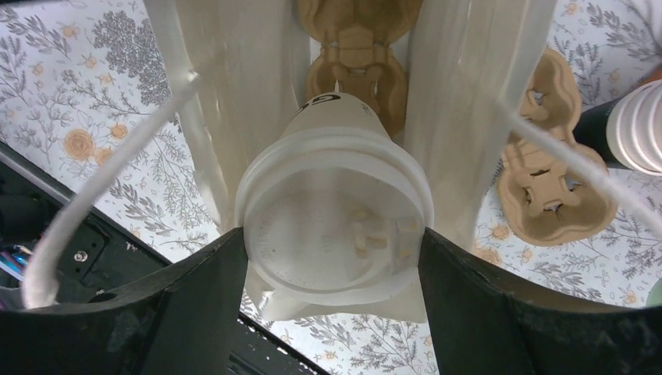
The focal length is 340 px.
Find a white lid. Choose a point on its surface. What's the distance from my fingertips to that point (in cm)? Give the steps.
Where the fingertips would meet: at (332, 233), depth ≈ 14.9 cm
White lid: at (334, 197), depth ≈ 13.1 cm
Ahead = object depth - fingertip depth = 13.1 - 14.9 = -1.8 cm
Right of the fingertips ≈ 0.1 cm
Down from the fingertips ≈ -1.6 cm
Straight-line distance = sqrt(ahead^2 + right^2 + down^2) = sqrt((-1.8)^2 + 0.1^2 + (-1.6)^2) = 2.4 cm
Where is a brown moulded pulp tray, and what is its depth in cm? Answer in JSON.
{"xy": [557, 210], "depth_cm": 39.7}
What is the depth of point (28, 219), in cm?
39.7
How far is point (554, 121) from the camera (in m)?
0.37
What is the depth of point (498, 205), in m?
0.43
